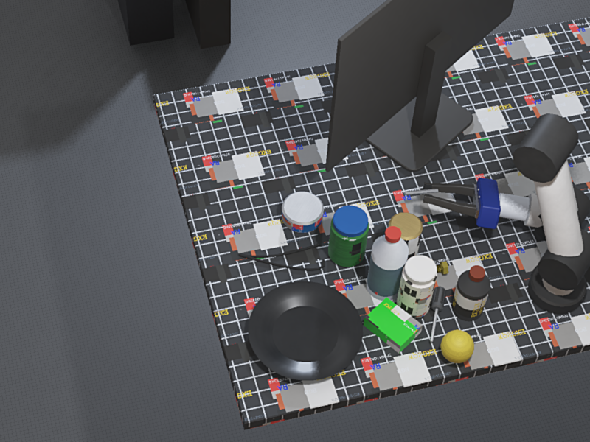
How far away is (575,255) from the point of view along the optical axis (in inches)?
95.19

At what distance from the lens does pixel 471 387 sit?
3299 mm

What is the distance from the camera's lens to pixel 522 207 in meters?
2.550

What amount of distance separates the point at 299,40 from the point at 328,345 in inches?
67.89

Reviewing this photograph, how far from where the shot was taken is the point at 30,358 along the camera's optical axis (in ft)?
10.817

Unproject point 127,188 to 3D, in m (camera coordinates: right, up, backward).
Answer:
(-0.472, 0.091, -3.624)

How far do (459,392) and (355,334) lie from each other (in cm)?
91.0

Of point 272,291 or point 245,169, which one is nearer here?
point 272,291

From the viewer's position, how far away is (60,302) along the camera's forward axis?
3.398m

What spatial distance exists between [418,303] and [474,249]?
0.225 metres

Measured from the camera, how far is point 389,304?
2.489 metres

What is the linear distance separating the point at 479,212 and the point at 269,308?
0.452m

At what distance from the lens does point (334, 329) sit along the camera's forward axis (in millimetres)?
2481

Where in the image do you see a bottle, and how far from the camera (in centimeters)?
[387,264], 242.5 centimeters

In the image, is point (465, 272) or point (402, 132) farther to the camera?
point (402, 132)

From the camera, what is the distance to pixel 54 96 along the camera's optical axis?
150.09 inches

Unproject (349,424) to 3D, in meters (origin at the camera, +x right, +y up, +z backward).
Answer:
(0.138, -0.512, -3.224)

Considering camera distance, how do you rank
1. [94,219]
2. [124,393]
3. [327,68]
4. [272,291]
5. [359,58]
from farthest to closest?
[94,219] → [124,393] → [327,68] → [272,291] → [359,58]
